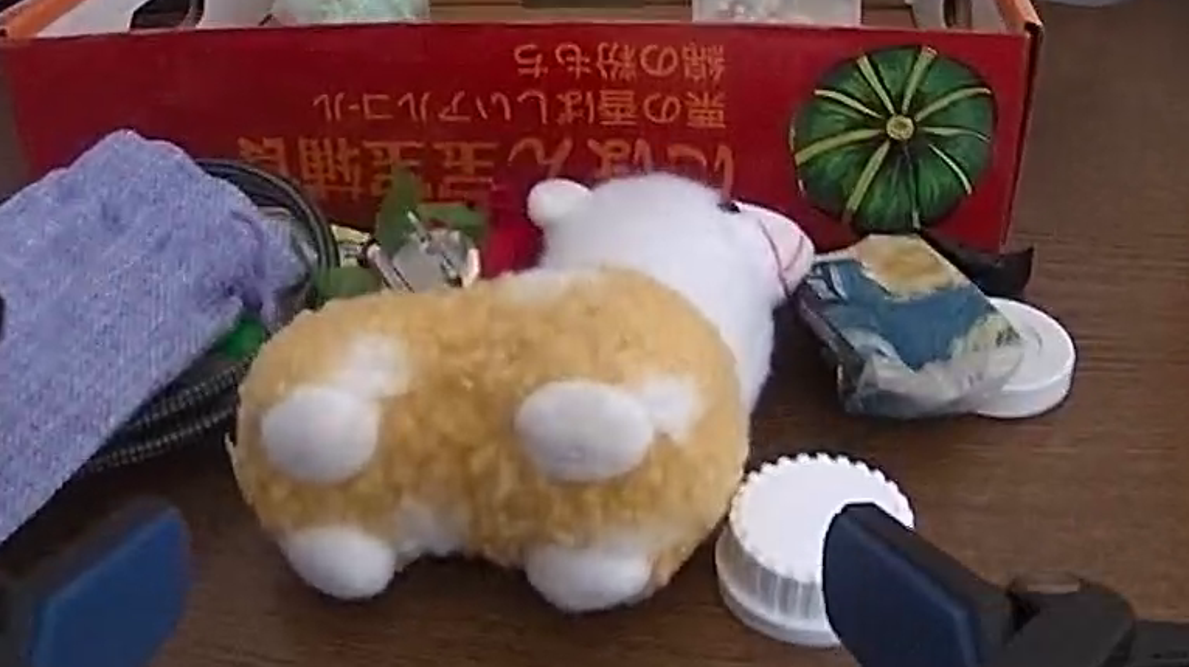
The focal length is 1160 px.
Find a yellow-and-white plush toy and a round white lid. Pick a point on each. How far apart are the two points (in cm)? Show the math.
Yellow-and-white plush toy: at (553, 418), depth ≈ 19.4 cm
Round white lid: at (769, 559), depth ≈ 20.7 cm
Gap in the image plane ≈ 5.0 cm
Depth gap = 20.7 - 19.4 = 1.3 cm
Total distance = √(gap in the image plane² + depth gap²) = √(5.0² + 1.3²) = 5.2 cm
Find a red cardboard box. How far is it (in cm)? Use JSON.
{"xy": [553, 55], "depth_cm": 31.3}
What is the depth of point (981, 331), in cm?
25.0
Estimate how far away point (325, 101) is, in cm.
33.8
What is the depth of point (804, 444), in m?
0.259
